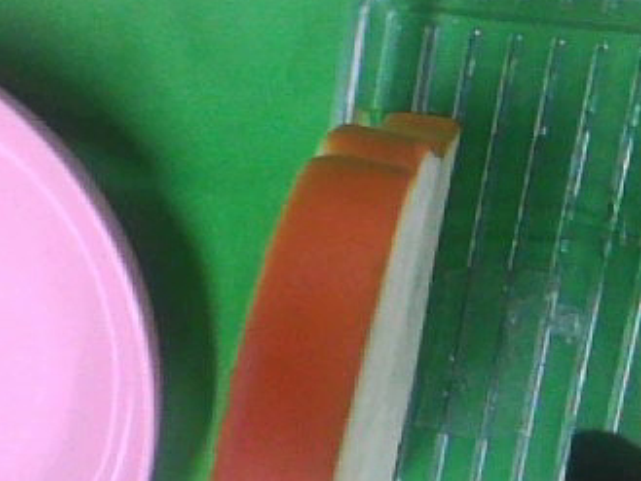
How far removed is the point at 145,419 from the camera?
29.1 cm

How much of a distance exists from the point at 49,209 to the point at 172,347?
0.06 meters

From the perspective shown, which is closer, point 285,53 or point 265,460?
point 265,460

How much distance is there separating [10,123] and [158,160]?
0.153 feet

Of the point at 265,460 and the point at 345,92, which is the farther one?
the point at 345,92

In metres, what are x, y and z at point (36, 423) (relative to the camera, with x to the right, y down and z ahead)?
(-0.092, 0.059, 0.309)

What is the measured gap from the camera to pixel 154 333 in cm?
29.1

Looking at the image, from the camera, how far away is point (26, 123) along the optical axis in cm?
27.3

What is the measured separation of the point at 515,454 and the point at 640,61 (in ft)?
0.39

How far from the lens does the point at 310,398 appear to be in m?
0.15

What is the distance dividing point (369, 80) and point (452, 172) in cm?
3.7

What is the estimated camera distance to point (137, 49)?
0.986 ft

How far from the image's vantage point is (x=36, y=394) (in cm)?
30.8

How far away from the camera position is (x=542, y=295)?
29.2 cm

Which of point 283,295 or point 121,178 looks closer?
point 283,295

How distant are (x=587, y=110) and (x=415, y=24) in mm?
54

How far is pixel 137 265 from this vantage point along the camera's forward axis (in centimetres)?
30.7

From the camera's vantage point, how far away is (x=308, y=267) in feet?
0.53

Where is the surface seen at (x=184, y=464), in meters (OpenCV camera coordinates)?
(-0.044, 0.073, 0.312)

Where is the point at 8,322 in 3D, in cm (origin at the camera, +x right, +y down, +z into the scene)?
(-10.0, 2.6, 30.7)

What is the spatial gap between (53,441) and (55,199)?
0.08 meters
